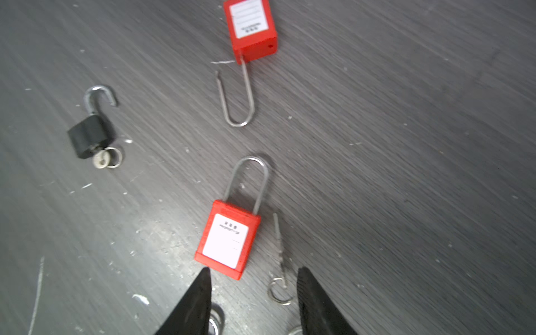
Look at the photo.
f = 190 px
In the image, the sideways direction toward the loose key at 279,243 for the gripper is right.
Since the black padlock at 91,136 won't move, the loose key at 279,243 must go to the left in the image to meet it.
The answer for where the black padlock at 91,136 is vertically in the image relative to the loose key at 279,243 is up.
